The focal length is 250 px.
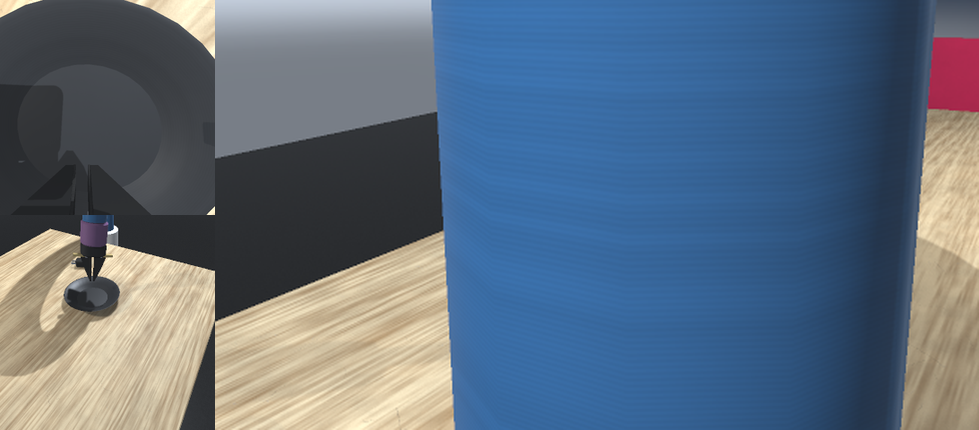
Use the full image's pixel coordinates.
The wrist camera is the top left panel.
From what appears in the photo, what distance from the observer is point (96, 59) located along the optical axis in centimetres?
12.2

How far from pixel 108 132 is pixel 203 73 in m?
0.059

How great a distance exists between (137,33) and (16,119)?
0.275ft

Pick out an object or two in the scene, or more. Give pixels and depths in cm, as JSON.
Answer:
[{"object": "plate", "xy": [93, 109], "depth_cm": 13.5}]

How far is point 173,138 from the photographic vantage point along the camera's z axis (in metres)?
0.136

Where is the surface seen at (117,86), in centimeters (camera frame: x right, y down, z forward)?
(0.5, -1.1, 12.9)

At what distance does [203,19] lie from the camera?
0.118 meters

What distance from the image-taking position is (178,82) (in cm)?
11.8

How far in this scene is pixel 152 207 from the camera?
0.149 meters

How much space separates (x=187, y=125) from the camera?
129 mm

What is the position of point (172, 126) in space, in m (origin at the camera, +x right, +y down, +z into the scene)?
(0.034, 0.010, 0.133)

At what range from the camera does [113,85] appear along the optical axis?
129 mm

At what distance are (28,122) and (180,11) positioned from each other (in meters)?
0.100

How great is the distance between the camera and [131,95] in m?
0.131
